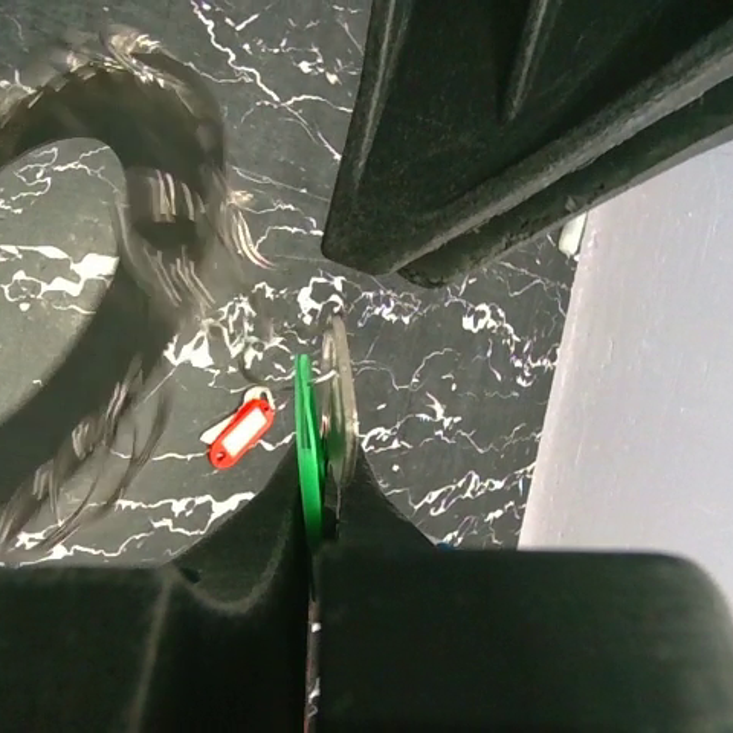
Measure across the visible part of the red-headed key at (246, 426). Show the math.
Actual size ~ 4.9 cm
Opposite edges: (213, 465), (268, 402)
Size in pixels = sqrt((268 - 213)**2 + (465 - 402)**2) = 84 px
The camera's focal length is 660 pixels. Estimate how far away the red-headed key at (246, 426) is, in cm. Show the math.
Distance from the camera = focal length * actual size / size in pixels = 660 * 4.9 / 84 = 38.5 cm
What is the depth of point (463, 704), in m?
0.03
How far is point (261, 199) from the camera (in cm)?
37.2
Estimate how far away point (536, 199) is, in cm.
13.0
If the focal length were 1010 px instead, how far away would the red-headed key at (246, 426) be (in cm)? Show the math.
Distance from the camera = focal length * actual size / size in pixels = 1010 * 4.9 / 84 = 58.9 cm
